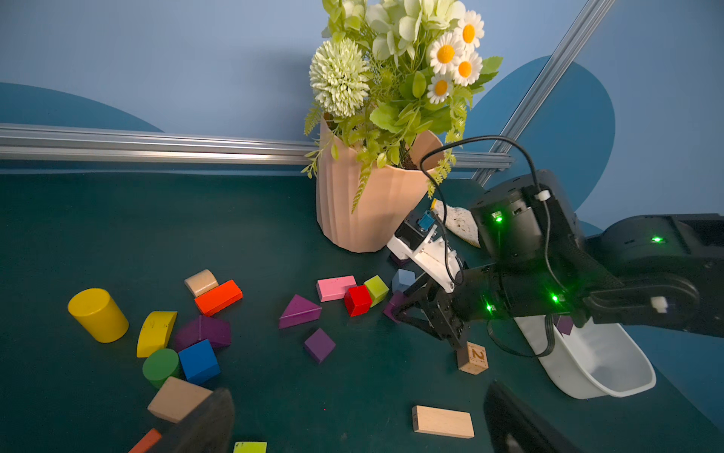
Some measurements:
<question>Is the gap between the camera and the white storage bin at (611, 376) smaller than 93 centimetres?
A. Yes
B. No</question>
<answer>A.</answer>
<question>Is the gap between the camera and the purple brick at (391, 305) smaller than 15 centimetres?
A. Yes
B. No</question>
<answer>B.</answer>
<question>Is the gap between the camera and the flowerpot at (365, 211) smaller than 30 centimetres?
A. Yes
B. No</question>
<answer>B.</answer>
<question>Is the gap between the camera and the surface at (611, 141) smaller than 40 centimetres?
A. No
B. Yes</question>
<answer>A.</answer>
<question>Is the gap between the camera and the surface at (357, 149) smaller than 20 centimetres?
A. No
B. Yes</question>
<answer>A.</answer>
